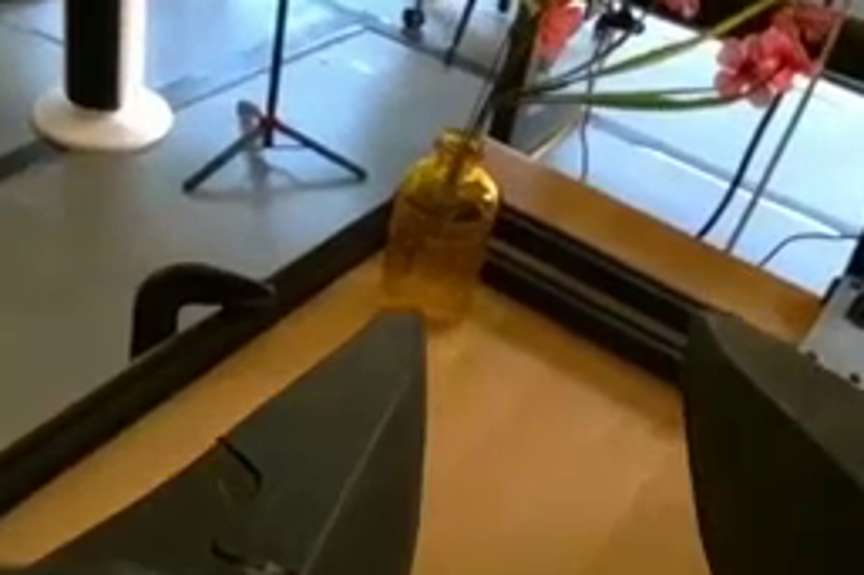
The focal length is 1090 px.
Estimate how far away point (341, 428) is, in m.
0.078
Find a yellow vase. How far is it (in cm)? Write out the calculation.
Location: (442, 220)
Opposite edges: (394, 212), (485, 238)
Apparent span = sqrt((485 - 394)**2 + (238 - 212)**2) = 95 px
Physical span ~ 6.0 cm
Depth = focal length * physical span / apparent span = 1090 * 6.0 / 95 = 68.8 cm
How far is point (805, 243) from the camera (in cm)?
244.8
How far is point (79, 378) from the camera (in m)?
1.749
